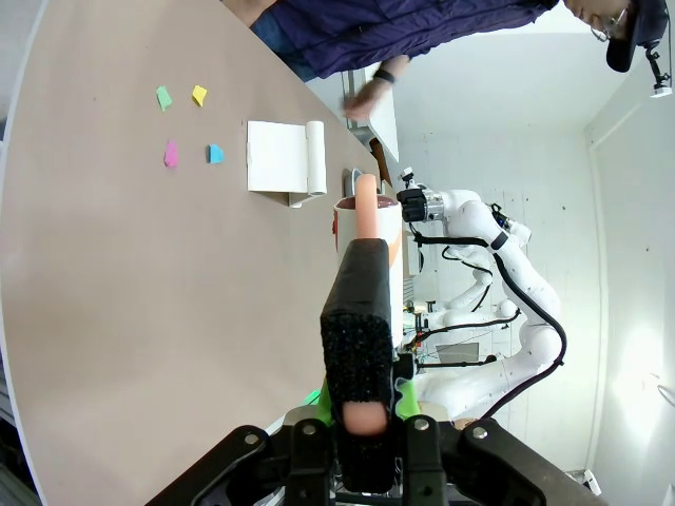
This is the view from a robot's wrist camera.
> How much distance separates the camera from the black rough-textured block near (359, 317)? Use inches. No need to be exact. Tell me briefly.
The black rough-textured block near (359, 317) has a depth from the camera of 4 inches.
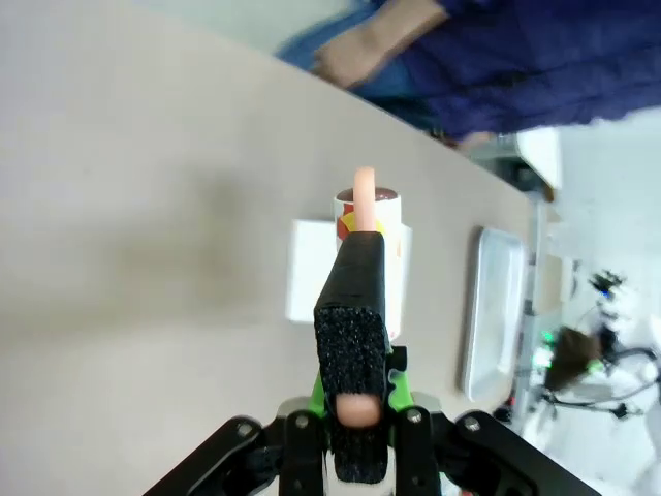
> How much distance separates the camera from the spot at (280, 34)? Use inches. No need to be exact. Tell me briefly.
The spot at (280, 34) has a depth from the camera of 53 inches.
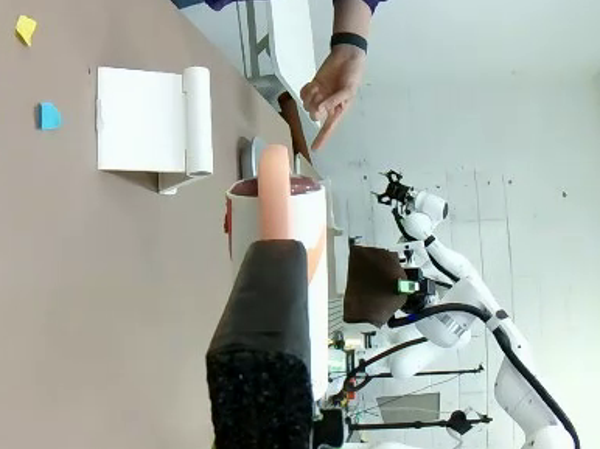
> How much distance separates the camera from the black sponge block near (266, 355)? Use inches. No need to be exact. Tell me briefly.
The black sponge block near (266, 355) has a depth from the camera of 4 inches.
